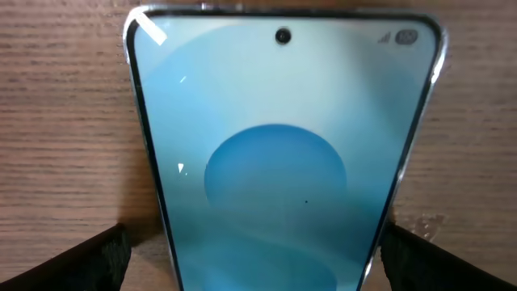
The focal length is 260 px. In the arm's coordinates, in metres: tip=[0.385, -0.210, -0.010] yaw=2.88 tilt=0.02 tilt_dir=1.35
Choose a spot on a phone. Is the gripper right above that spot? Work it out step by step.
Phone: at (283, 92)
Going straight down, the gripper lands at: (256, 238)
Error right in the image ≈ 0.007 m
Error up in the image ≈ 0.056 m
Image right, in the arm's axes = (cos(yaw), sin(yaw)) = (cos(2.88), sin(2.88)) = (-0.966, 0.259)
Image up, in the arm's axes = (-sin(yaw), cos(yaw)) = (-0.259, -0.966)
Move = error right × image right + error up × image up = 0.007 × (-0.966, 0.259) + 0.056 × (-0.259, -0.966) = (-0.021, -0.052) m
Target = tip + move = (0.385, -0.210) + (-0.021, -0.052) = (0.364, -0.262) m
Distance to move = √((-0.021)² + (-0.052)²) = 0.056 m
Lined up (within 0.02 m)? 0.056 ≥ 0.02, so no
